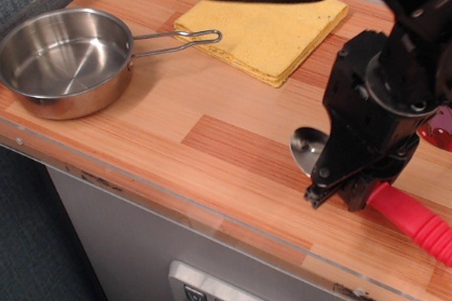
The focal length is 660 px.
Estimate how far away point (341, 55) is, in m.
0.327
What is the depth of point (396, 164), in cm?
38.4
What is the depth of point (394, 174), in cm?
39.1
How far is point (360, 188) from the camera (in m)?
0.355
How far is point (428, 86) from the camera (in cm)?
30.0
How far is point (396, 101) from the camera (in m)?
0.309
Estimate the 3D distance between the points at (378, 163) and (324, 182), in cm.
7.8
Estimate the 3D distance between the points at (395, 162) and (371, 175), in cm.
3.5
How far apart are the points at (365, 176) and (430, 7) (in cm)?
13.7
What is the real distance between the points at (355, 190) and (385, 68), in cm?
8.1
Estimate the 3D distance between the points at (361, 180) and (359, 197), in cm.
1.8
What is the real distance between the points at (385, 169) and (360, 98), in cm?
8.1
